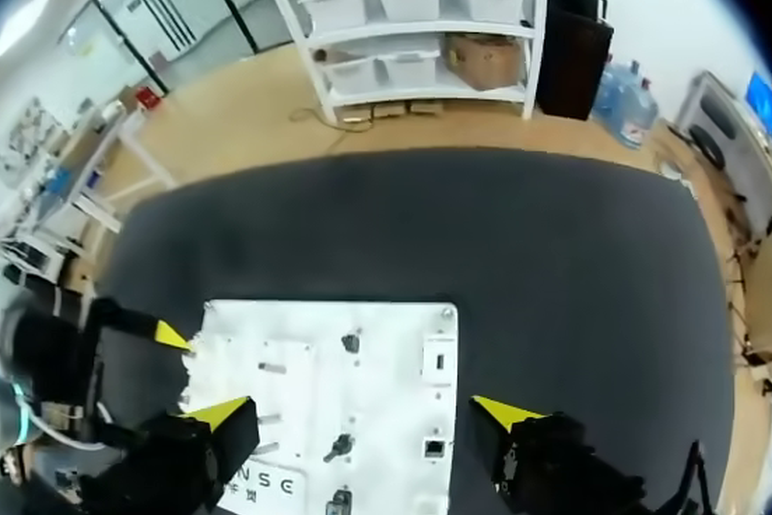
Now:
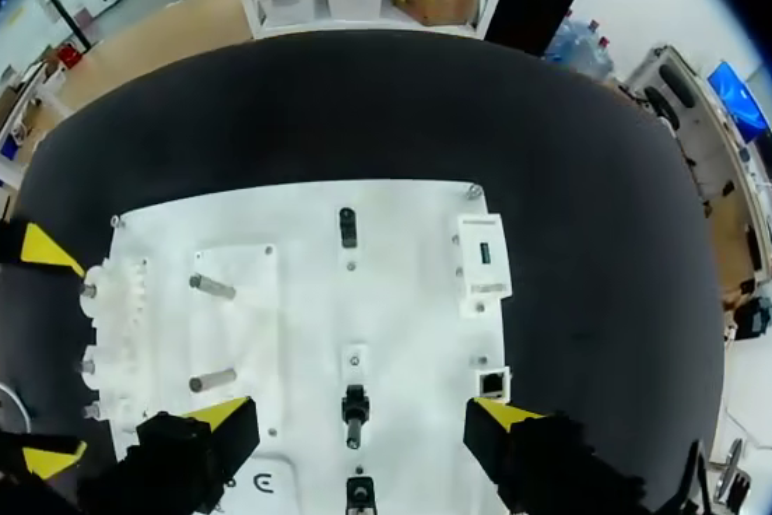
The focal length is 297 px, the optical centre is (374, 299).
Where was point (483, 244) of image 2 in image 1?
[440, 355]
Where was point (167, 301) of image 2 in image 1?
[243, 368]
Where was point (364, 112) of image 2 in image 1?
[379, 243]
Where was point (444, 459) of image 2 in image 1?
[401, 491]
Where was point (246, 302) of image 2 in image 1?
[292, 377]
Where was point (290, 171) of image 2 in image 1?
[326, 291]
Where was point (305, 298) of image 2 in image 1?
[328, 379]
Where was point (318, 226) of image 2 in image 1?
[340, 334]
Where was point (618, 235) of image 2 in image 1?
[587, 333]
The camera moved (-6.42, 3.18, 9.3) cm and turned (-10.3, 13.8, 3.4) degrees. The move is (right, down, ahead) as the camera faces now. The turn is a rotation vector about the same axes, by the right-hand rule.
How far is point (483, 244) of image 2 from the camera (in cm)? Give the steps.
Match in image 1: (440, 355)
Lens distortion: small
Corrected for the turn = (440, 355) rotated by (10.3, -13.8, -3.4) degrees = (368, 298)
Disparity in x = 368 - 483 = -115 px
Pixels from centre = 368 - 374 = -6 px
Depth = (focal length * move right - pixels from centre * move ahead) / disparity = (297 * (-6.42) - (-6) * 9.3) / (-115) = (-1906.74 - (-55.8)) / (-115) = -1850.94 / (-115) = 16.1 cm
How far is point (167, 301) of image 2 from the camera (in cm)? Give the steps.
Match in image 1: (243, 368)
Lens distortion: too large to triangulate
Depth by eye ~ 16.2 cm
